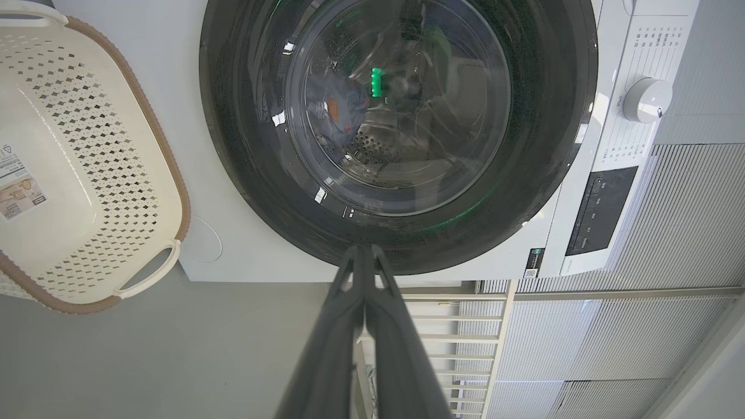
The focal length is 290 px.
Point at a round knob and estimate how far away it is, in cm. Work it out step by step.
Location: (648, 99)
Opposite edges: (642, 122), (651, 78)
Size in the image = √((651 − 642)² + (122 − 78)²) = 45 px
Physical size ≈ 4.9 cm
Depth = focal length × physical size ÷ size in the image = 290 × 4.9 ÷ 45 = 31.6 cm
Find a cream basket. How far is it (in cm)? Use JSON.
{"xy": [88, 175], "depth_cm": 38.9}
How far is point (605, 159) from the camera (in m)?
0.357
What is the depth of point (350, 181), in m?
0.453
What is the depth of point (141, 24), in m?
0.335
